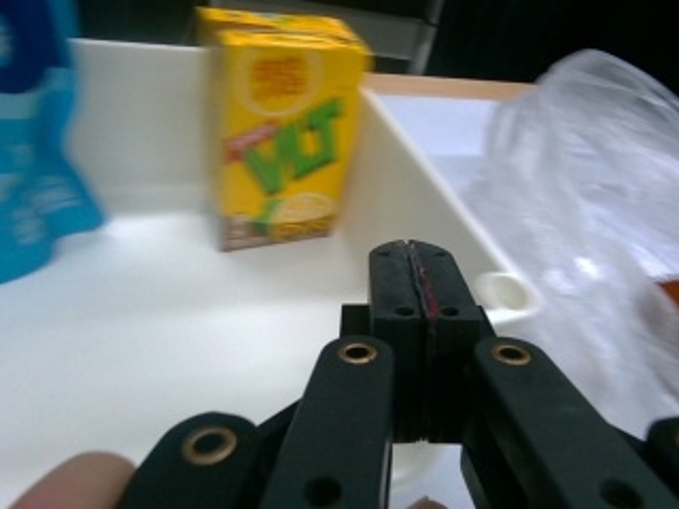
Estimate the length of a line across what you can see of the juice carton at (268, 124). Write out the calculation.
Actual size ≈ 6.6 cm
Endpoints: (214, 129), (360, 117)
Size in the image = sqrt((360 - 214)^2 + (129 - 117)^2) = 146 px
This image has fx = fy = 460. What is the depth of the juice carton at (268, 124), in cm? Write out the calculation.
Depth = focal length * actual size / size in the image = 460 * 6.6 / 146 = 20.8 cm
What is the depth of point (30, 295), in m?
0.196
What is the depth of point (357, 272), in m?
0.247
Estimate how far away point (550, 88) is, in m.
0.254
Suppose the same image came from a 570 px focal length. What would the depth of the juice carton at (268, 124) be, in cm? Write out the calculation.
Depth = focal length * actual size / size in the image = 570 * 6.6 / 146 = 25.8 cm
